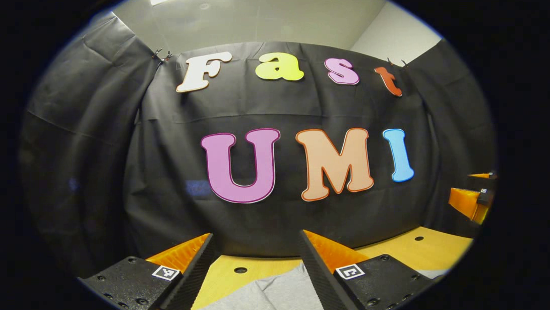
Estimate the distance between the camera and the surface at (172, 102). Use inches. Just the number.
25.6
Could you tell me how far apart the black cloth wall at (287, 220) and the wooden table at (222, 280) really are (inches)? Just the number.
14.3
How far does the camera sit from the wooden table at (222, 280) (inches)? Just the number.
14.6
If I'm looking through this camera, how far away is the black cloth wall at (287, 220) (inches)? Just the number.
22.5
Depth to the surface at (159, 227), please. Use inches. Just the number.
19.5
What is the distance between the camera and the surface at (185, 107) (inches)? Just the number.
25.6
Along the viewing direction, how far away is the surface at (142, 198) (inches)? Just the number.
19.9
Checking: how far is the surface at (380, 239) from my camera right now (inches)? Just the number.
20.5
